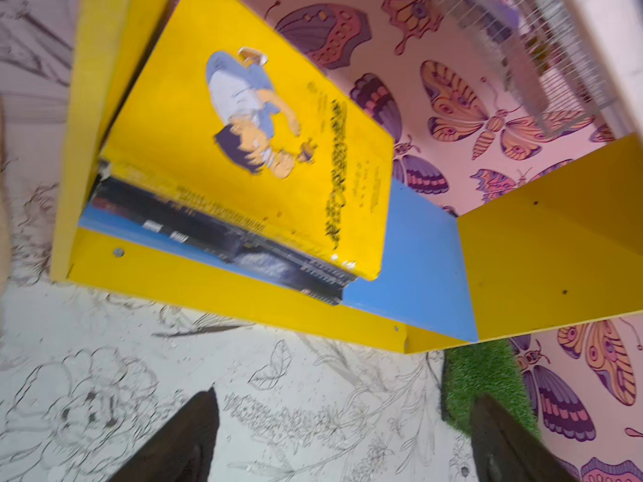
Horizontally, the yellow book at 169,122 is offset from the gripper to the left.
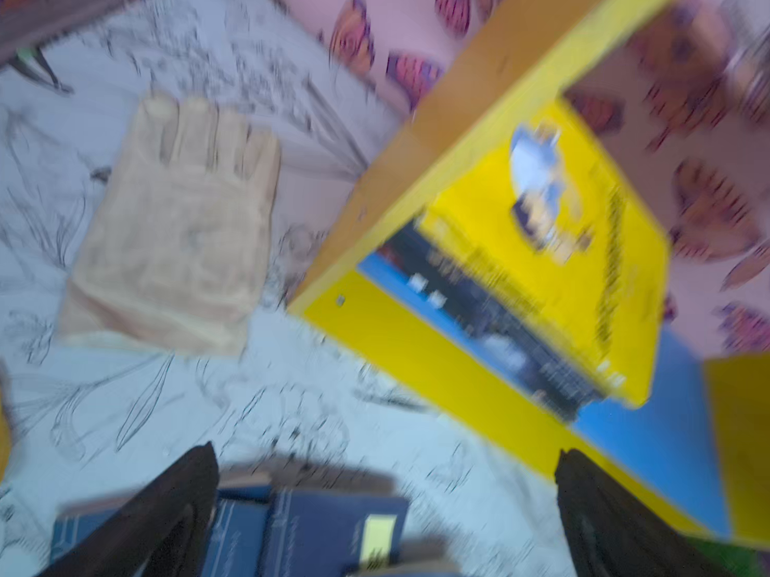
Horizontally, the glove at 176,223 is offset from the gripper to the left.
